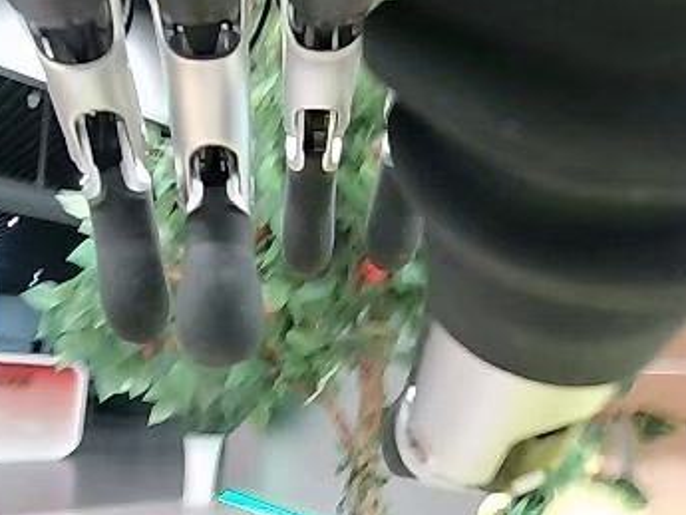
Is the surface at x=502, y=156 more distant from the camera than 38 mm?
yes

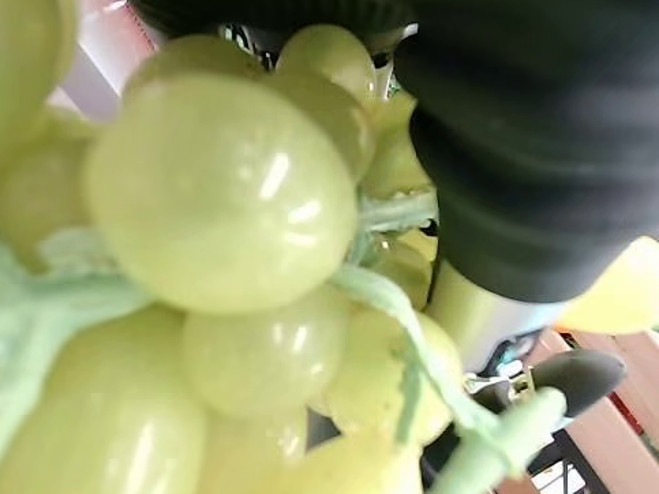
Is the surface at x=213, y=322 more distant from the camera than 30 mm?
yes

